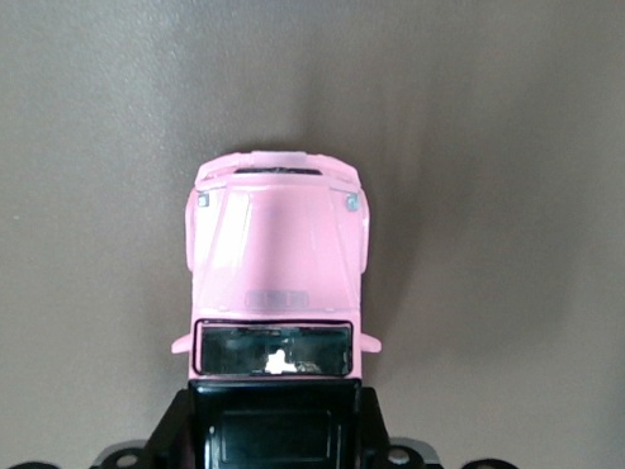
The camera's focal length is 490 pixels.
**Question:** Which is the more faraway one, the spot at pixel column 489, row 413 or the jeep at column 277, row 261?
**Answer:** The spot at pixel column 489, row 413.

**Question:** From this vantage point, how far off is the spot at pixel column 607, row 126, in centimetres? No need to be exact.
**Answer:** 16 cm.

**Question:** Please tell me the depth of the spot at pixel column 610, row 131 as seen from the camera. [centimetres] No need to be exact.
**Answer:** 16 cm.

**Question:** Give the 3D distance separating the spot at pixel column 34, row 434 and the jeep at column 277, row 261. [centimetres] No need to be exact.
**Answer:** 13 cm.

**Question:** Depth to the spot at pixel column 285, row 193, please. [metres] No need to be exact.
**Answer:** 0.13 m.

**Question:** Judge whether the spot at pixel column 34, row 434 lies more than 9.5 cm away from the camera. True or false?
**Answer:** True.

